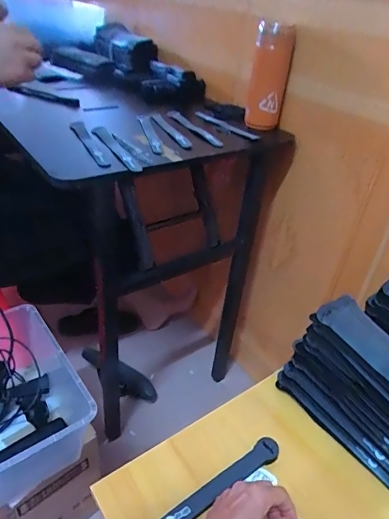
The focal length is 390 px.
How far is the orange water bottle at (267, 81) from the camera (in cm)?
78.1
